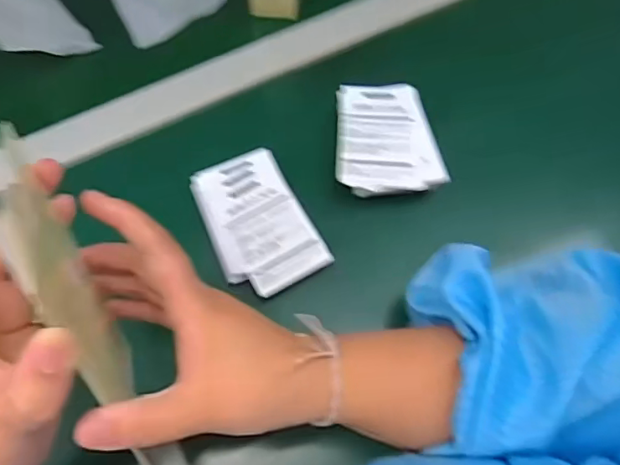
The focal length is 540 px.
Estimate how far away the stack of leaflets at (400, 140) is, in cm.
41.5
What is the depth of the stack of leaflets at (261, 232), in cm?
39.5
